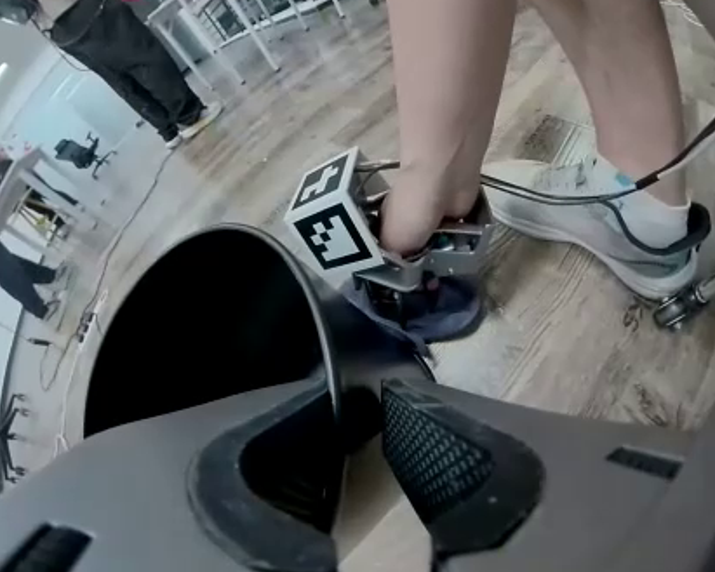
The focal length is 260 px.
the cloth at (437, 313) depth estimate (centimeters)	30.5
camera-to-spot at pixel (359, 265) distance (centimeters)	21.2
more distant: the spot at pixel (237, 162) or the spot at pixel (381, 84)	spot at pixel (237, 162)
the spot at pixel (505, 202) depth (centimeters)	31.7
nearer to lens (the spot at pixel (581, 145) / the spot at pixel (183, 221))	spot at pixel (581, 145)
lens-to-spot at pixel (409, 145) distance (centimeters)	16.4
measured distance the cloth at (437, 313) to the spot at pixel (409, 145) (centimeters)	20.1
